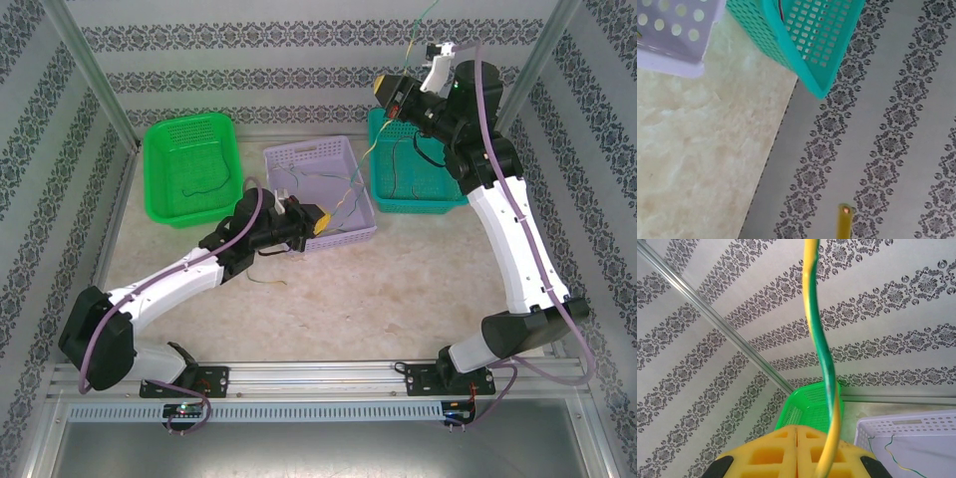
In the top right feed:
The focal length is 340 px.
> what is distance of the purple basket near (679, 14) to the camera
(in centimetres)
I'd estimate 27 centimetres.
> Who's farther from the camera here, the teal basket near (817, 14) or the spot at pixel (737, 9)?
My answer is the teal basket near (817, 14).
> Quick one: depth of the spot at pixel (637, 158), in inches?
Roughly 14 inches.
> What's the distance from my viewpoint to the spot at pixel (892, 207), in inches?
Somewhere near 25 inches.
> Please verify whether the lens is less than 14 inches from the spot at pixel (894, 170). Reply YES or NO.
NO
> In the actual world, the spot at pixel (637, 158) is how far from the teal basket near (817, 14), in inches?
It comes to 12 inches.
